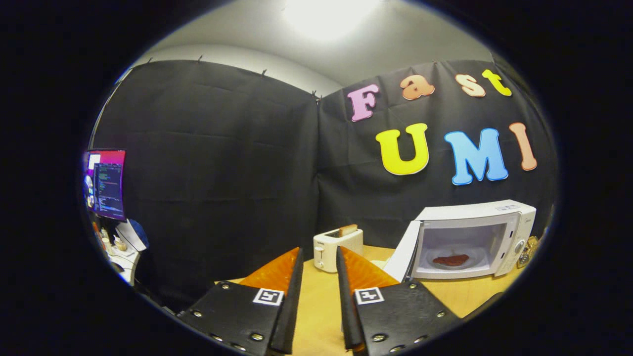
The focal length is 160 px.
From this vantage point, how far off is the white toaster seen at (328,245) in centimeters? 48.6
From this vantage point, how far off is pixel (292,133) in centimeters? 102.0
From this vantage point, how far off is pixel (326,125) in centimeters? 113.5
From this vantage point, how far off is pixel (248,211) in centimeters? 77.9
